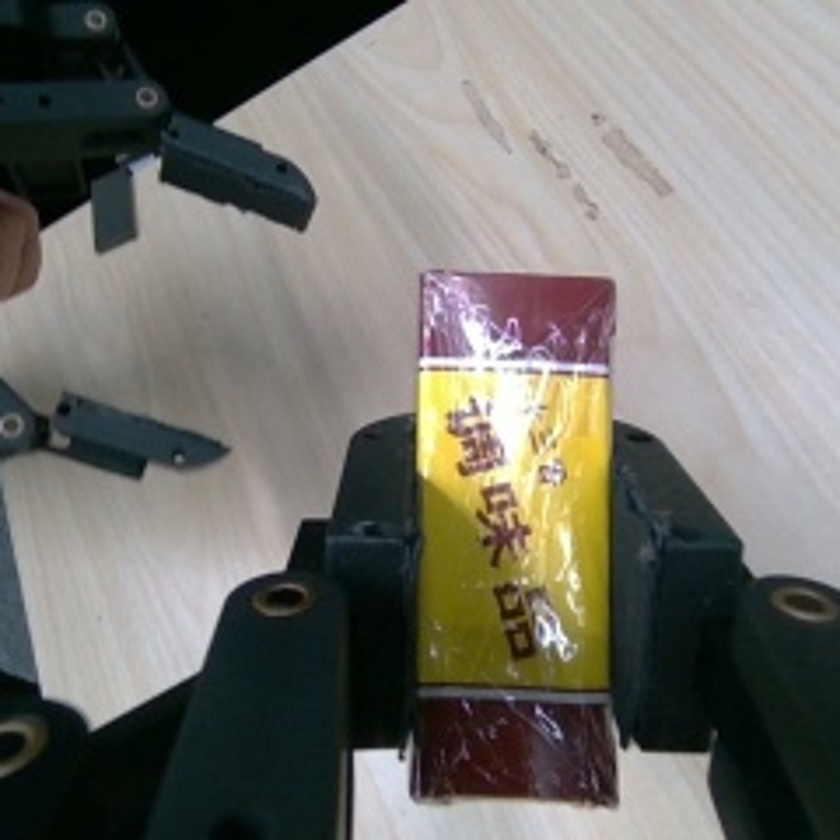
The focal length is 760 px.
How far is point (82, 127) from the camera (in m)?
0.18
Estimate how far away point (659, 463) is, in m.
0.09
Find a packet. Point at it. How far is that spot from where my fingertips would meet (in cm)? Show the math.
Where the fingertips would meet: pixel (482, 464), depth ≈ 11.2 cm
Packet: pixel (512, 726), depth ≈ 8.5 cm
Ahead = object depth − fingertip depth = 8.5 − 11.2 = -2.7 cm
Right of the fingertips ≈ 0.1 cm
Down from the fingertips ≈ 2.8 cm
Total distance = √(ahead² + right² + down²) = √((-2.7)² + 0.1² + 2.8²) = 3.9 cm
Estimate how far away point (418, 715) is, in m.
0.09
